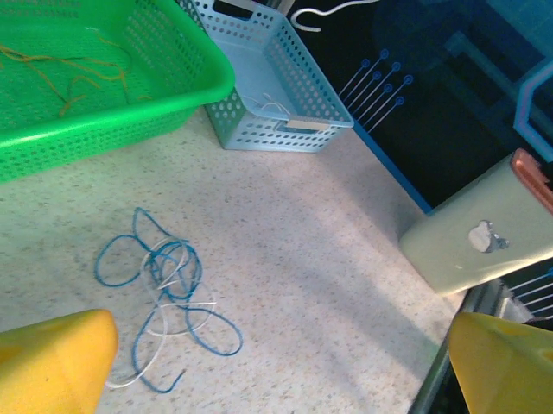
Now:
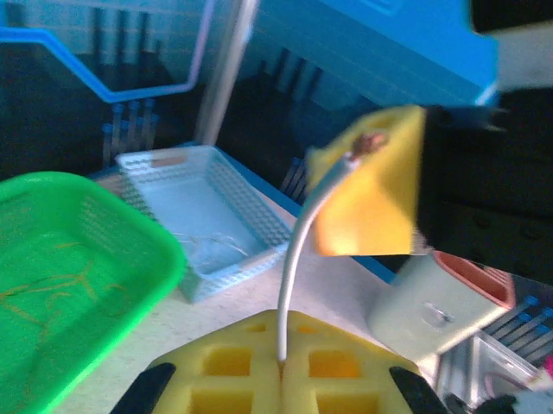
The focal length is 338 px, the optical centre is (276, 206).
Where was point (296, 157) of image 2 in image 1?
[368, 59]
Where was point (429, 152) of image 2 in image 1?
moved
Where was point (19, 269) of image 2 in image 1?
[51, 44]
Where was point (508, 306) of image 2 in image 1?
out of view
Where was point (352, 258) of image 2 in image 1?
[395, 178]
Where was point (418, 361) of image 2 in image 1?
[444, 292]
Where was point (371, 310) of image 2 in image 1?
[406, 230]
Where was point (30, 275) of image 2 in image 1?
[62, 54]
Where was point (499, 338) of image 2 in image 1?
[529, 307]
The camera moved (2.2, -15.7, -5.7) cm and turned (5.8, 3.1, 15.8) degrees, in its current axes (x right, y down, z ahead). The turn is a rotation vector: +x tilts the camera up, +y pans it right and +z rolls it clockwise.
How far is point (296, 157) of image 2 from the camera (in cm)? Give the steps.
In image 1: (368, 59)
Lens distortion: small
With the camera's turn undone = (368, 59) rotated by (-5.8, -3.1, -15.8) degrees = (309, 83)
Disparity in y = 83 − 157 = -74 px
Pixels from centre = 83 − 206 = -123 px
Depth = (focal length × move down − pixels from centre × move ahead) / disparity = (338 × (-15.7) − (-123) × (-5.7)) / (-74) = (-5306.6 − 701.1) / (-74) = -6007.7 / (-74) = 81.2 cm
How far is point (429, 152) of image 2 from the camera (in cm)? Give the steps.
In image 1: it moved, so can't triangulate
Estimated depth ≈ 12.6 cm
